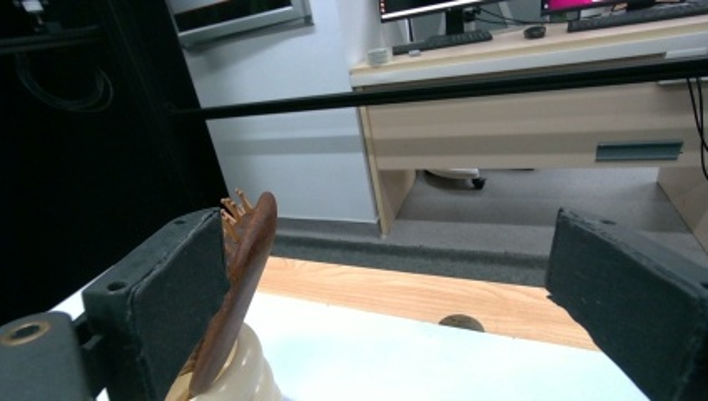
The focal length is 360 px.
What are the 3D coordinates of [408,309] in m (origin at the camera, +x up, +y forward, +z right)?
(-0.128, 0.422, 0.064)

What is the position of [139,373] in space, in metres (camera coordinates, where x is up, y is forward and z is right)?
(-0.030, 0.062, -0.037)

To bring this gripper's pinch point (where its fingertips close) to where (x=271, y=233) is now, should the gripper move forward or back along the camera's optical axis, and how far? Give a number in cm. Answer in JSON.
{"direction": "forward", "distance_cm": 9.0}

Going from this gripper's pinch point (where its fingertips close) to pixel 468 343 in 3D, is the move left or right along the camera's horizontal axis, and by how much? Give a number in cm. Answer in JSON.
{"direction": "right", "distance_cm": 10.0}

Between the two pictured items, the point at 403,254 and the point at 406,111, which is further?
the point at 403,254

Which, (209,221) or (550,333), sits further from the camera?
(550,333)

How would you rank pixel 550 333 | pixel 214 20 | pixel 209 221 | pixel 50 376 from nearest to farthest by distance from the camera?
pixel 50 376, pixel 209 221, pixel 550 333, pixel 214 20

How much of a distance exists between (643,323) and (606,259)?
0.014 meters

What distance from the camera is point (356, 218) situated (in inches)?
64.73

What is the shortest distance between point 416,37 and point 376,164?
85.2cm

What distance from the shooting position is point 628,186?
1.651 meters

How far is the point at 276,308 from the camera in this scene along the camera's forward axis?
434 millimetres

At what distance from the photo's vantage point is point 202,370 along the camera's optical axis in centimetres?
20.2

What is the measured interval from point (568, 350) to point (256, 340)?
26.7 cm

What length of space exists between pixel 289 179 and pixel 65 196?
0.820m

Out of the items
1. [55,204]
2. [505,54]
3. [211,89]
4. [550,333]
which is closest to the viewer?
[550,333]

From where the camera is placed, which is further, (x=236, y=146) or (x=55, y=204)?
(x=236, y=146)

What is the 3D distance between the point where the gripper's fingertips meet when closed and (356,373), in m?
0.271

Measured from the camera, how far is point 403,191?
1.864m

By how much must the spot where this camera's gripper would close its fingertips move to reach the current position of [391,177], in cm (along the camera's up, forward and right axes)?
(10.9, 157.8, 17.1)

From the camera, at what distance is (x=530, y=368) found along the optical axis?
309 mm

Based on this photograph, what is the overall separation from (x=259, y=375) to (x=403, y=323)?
0.552 feet

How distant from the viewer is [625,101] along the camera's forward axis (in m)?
1.072

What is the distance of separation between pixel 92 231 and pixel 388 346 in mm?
1387

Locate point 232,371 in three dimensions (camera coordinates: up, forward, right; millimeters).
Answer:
(-115, 243, -81)

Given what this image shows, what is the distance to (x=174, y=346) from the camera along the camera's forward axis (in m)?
0.071

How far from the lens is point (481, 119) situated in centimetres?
125.9
